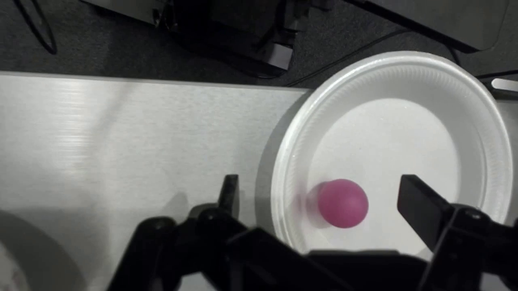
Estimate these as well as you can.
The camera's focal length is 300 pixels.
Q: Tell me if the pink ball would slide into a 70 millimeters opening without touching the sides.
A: yes
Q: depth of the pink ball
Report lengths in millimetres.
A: 223
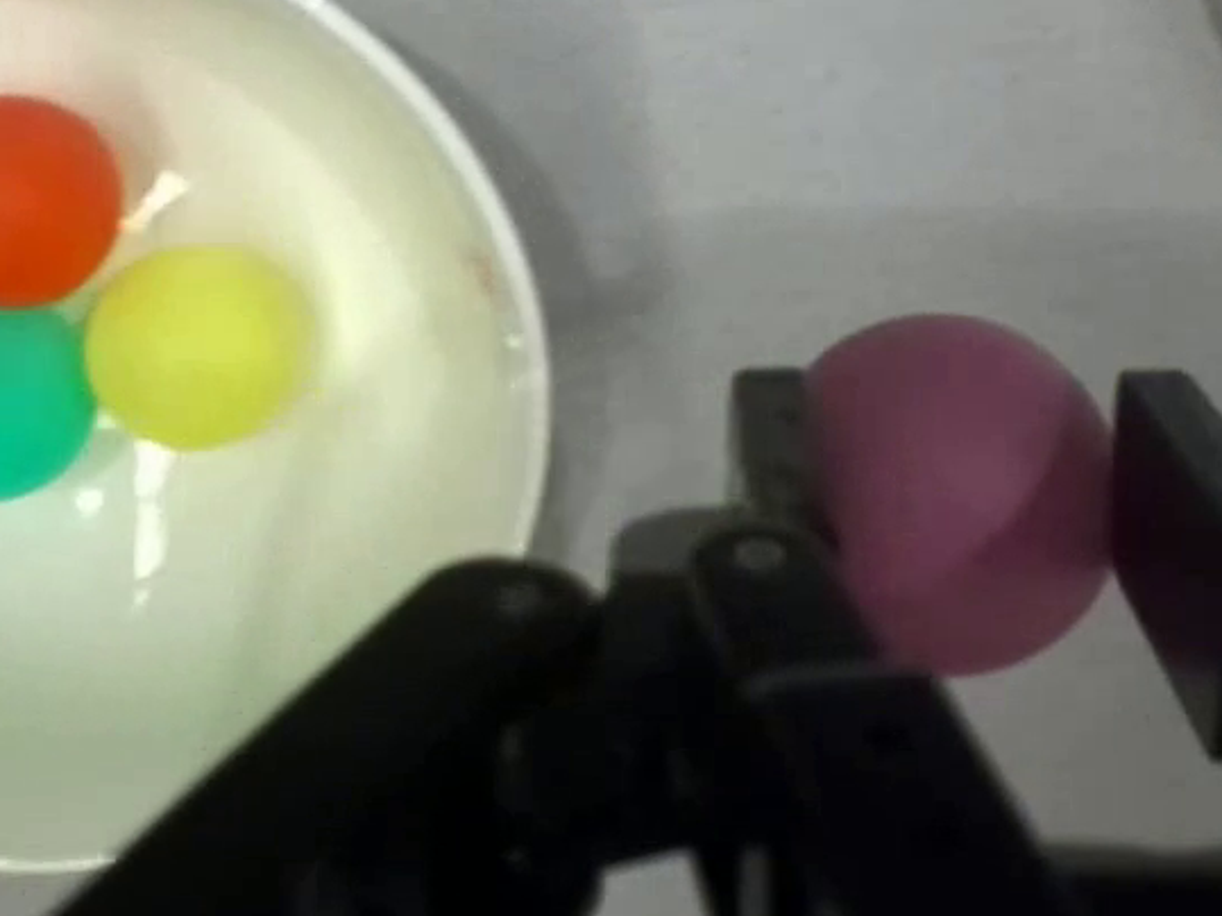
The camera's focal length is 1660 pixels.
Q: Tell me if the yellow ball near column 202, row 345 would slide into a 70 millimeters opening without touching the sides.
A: yes
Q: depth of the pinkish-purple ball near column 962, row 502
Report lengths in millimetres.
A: 177
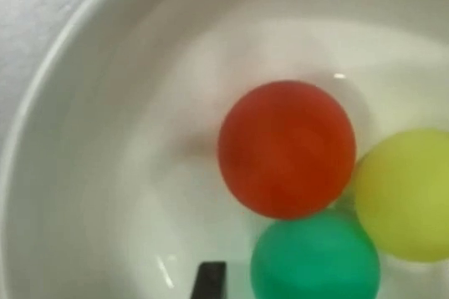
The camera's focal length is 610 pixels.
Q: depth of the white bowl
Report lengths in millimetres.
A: 153
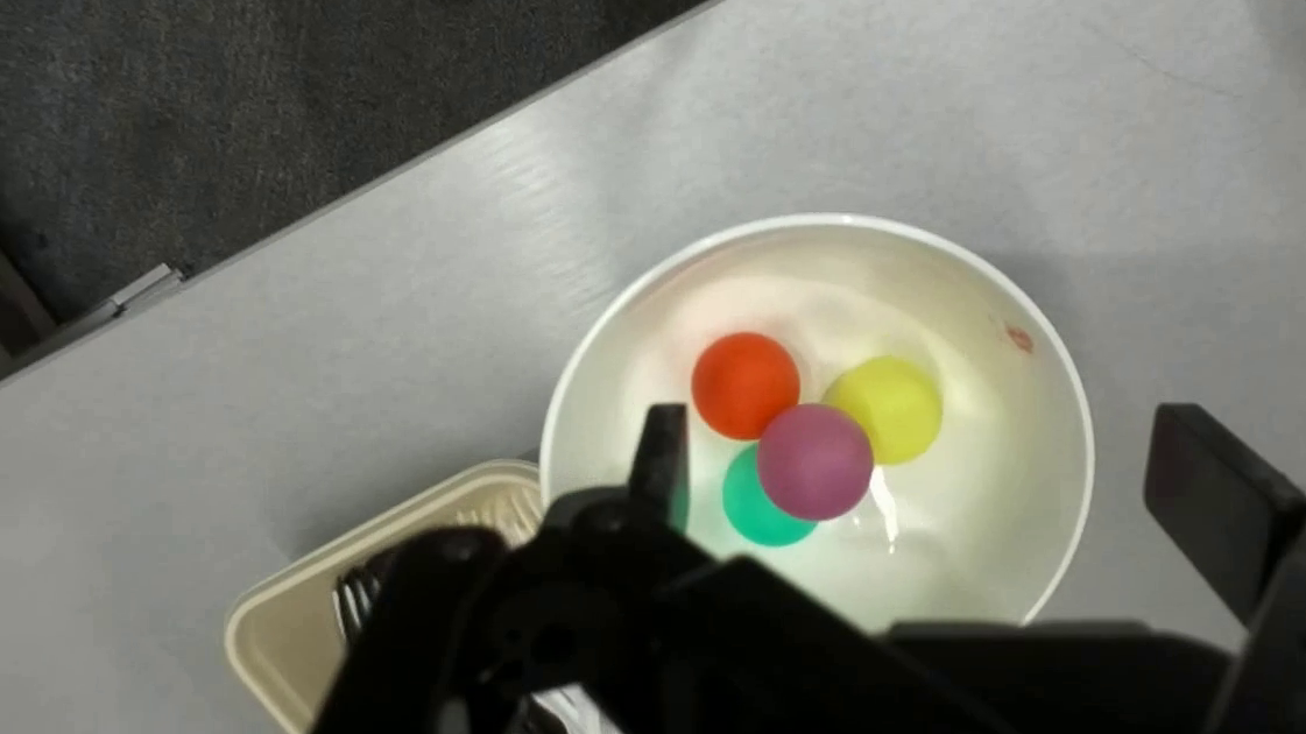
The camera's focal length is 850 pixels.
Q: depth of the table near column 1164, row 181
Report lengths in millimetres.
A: 324
